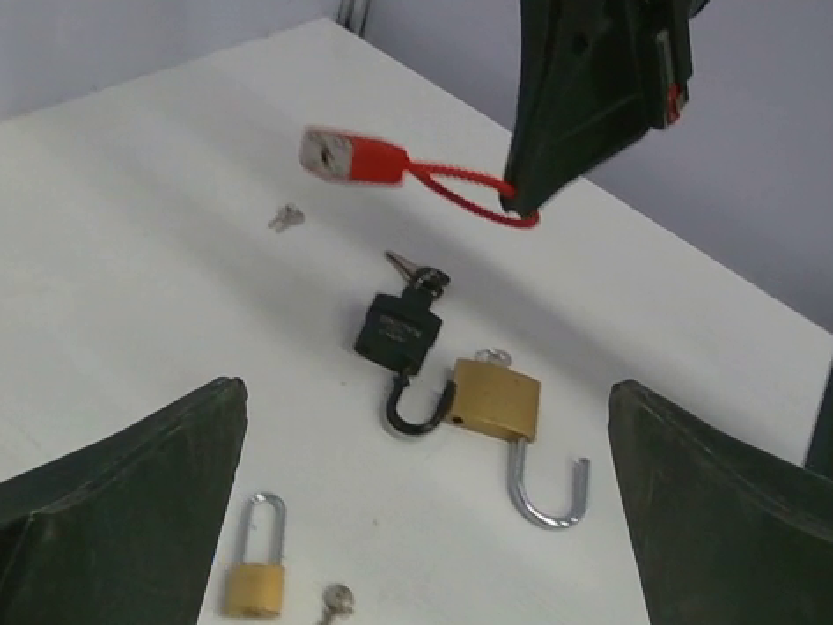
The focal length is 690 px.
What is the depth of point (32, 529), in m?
0.07
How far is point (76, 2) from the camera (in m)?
0.57
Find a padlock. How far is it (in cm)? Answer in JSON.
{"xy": [254, 587], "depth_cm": 36.8}
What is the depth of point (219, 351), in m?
0.48
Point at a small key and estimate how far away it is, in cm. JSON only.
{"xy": [337, 597], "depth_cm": 38.6}
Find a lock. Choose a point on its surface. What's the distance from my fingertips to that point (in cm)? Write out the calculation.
Where the fingertips would meet: at (422, 391), depth ≈ 14.9 cm
Lock: at (497, 398), depth ≈ 49.7 cm
Ahead = object depth − fingertip depth = 49.7 − 14.9 = 34.8 cm
Right of the fingertips ≈ 4.5 cm
Down from the fingertips ≈ 4.9 cm
Straight-line distance = √(ahead² + right² + down²) = √(34.8² + 4.5² + 4.9²) = 35.4 cm
